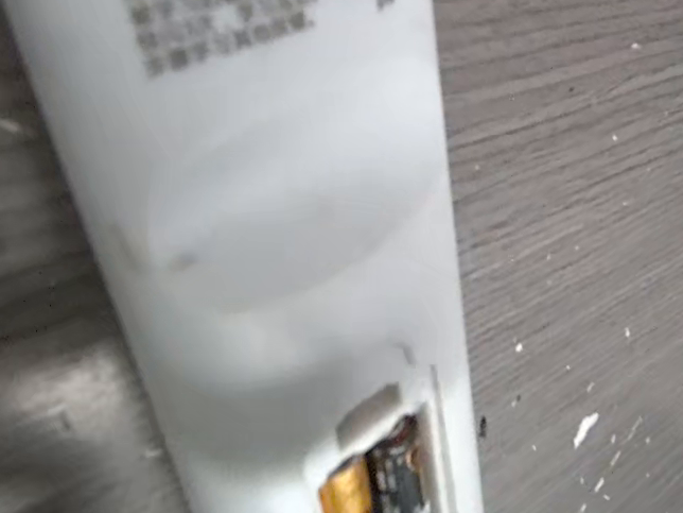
[request] Is the white remote control near (249, 58) further back in the scene than the spot at (412, 409)? Return a boolean.
[reply] False
[request] Say how much deeper the spot at (543, 472) sits than the spot at (361, 292). I need it in centimeters. No need to be exact.
[reply] 9 centimetres.
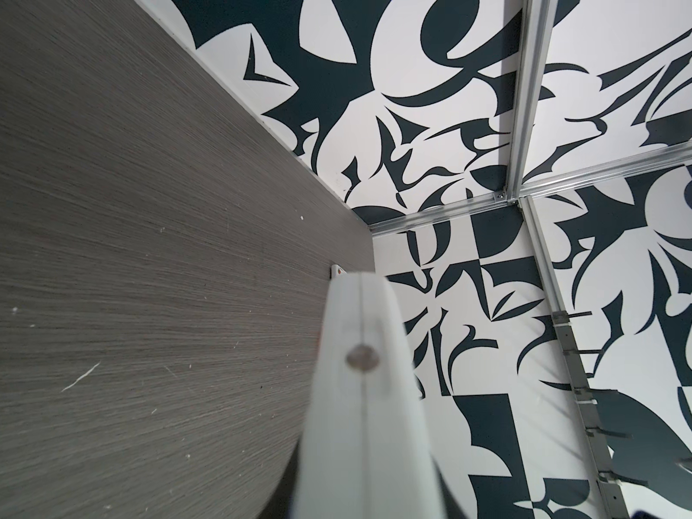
[request] Is the spot at (31, 274) further back in the scene than the spot at (665, 437)? Return a boolean.
[reply] False
[request] Say how much deeper the spot at (251, 86) sits than the spot at (186, 427). I need it in centimeters. No need to be exact.
[reply] 16 centimetres.
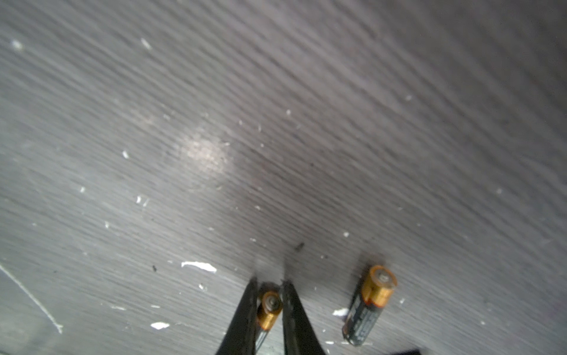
[request] Is the battery near (269, 310) further back in the scene than the spot at (85, 98)? Return a boolean.
[reply] True
[request] Say how much deeper the spot at (60, 221) sits than the spot at (372, 19). I need it in centimeters. No need to be exact.
[reply] 4 centimetres.
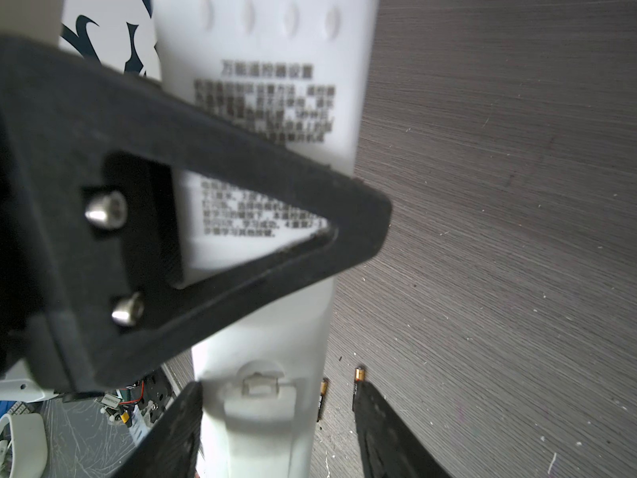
[request] Is the battery cover near (259, 418) further back in the scene than the spot at (514, 136)? Return a boolean.
[reply] False
[request] Say how much deeper the spot at (530, 67) sits than the spot at (381, 449). I need it in centimeters. No need to be exact.
[reply] 26 centimetres.
